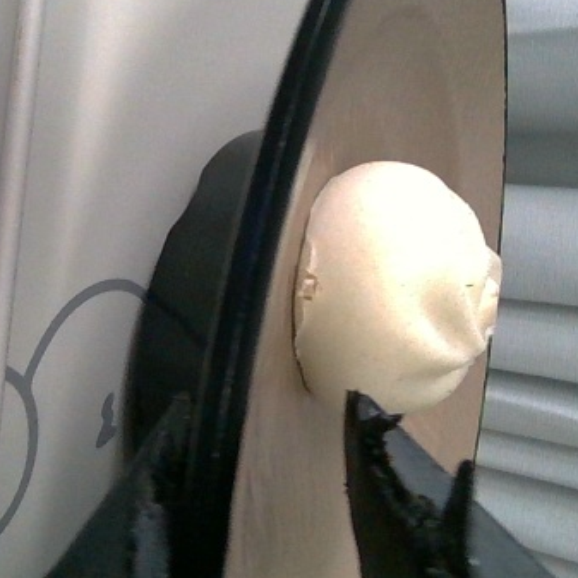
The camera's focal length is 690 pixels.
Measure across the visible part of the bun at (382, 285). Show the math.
Physical size ≈ 4.4 cm
Opposite edges: (295, 276), (498, 299)
Size in the image = √((498 − 295)² + (299 − 276)²) = 204 px
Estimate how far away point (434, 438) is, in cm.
21.5
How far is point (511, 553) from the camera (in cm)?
6.7
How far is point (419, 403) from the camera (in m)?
0.142
